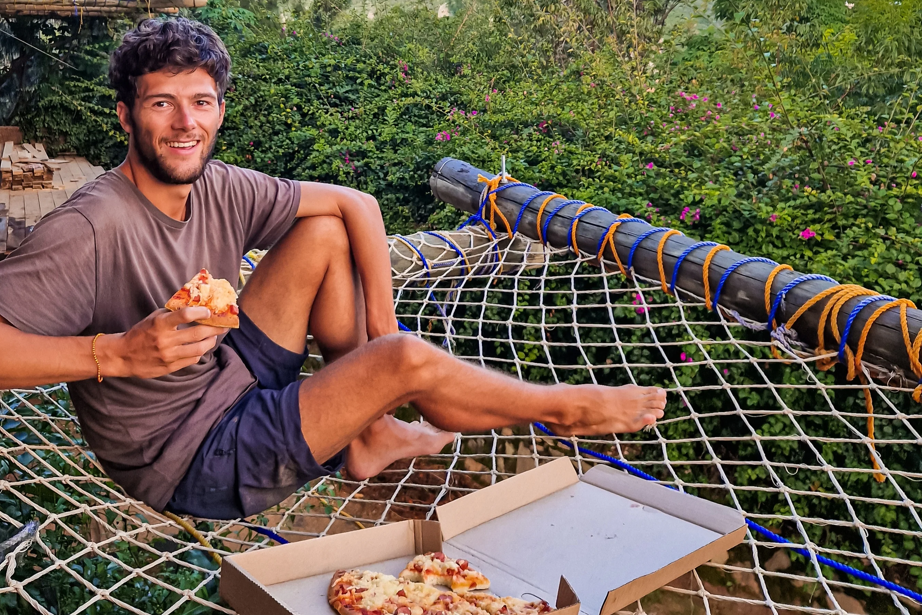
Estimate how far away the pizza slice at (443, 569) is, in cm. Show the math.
Endpoints: (406, 564), (489, 582)
Actual size ≈ 16.9 cm
Size in pixels = √((489 - 406)² + (582 - 564)²) = 85 px
Focal length ≈ 890 px
Depth = focal length · actual size / size in pixels = 890 · 16.9 / 85 = 177.0 cm
